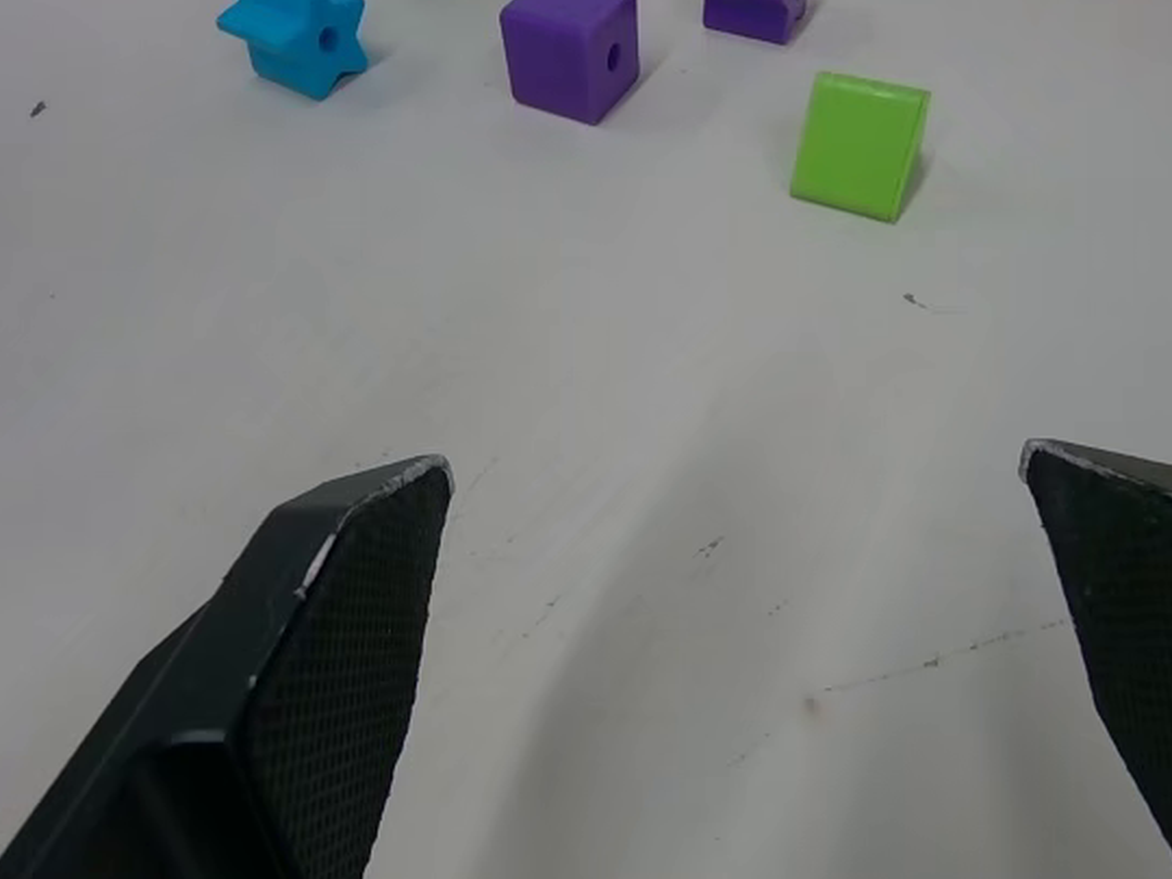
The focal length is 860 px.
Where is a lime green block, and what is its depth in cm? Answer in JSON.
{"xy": [862, 129], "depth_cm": 20.5}
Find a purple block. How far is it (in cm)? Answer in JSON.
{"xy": [574, 24], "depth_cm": 22.5}
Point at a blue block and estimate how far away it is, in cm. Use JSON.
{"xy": [298, 24], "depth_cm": 23.9}
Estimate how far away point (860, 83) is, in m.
0.200
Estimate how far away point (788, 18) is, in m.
0.268
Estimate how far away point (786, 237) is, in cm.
22.0
